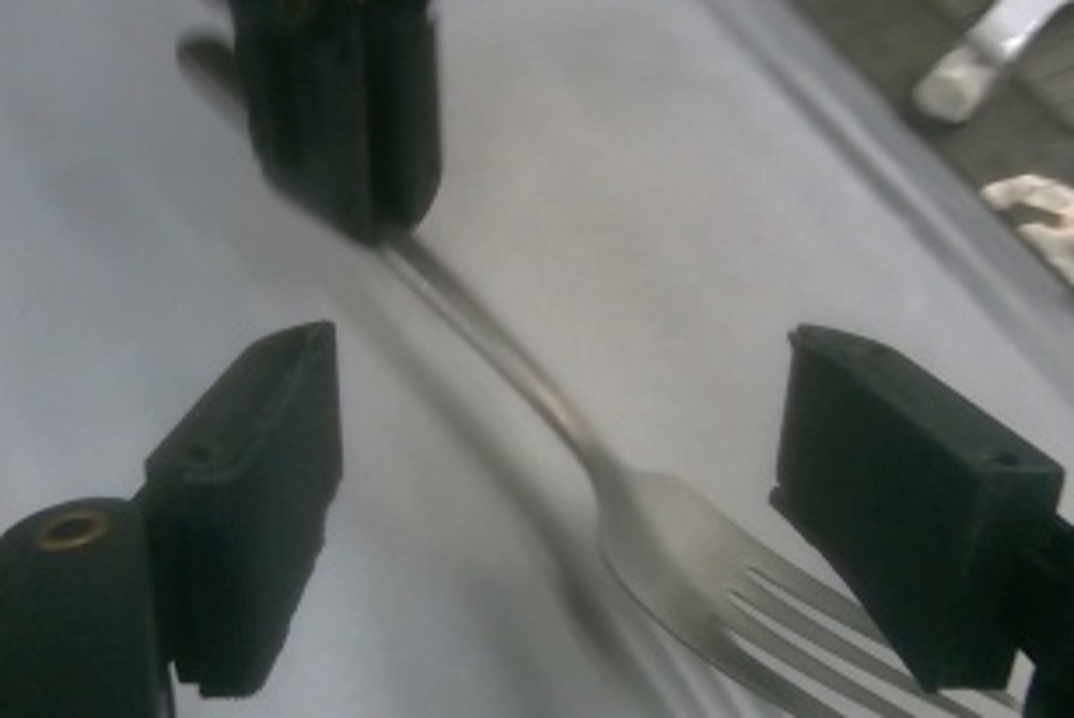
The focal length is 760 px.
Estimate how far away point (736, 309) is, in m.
0.180
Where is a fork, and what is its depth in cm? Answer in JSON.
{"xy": [722, 593], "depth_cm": 14.1}
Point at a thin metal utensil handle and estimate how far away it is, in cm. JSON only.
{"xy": [414, 260], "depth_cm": 17.7}
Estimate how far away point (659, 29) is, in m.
0.226
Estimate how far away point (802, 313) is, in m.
0.182
